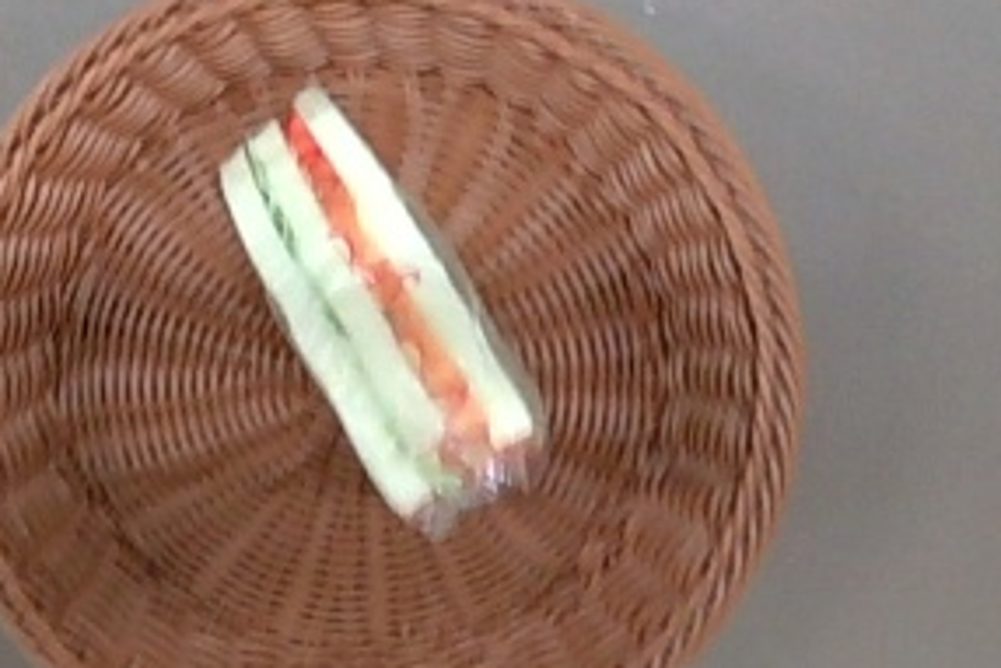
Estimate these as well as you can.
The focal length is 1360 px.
<question>If the basket at x=54, y=487 and the sandwich were each laid flat in a case, which would need the longer case, the sandwich or the basket at x=54, y=487? Answer in JSON.</question>
<answer>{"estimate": "the basket"}</answer>
<question>Measured horizontally, which side edge of the photo is a shorter distance from the basket at x=54, y=487: left or right? Answer in JSON.</question>
<answer>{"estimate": "left"}</answer>
<question>In a smallest-to-largest lineup, would putting the basket at x=54, y=487 after the sandwich be a mistake? Answer in JSON.</question>
<answer>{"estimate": "no"}</answer>
<question>Once the photo is flipped top to bottom, which side of the frame holds the basket at x=54, y=487, left or right? Answer in JSON.</question>
<answer>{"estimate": "left"}</answer>
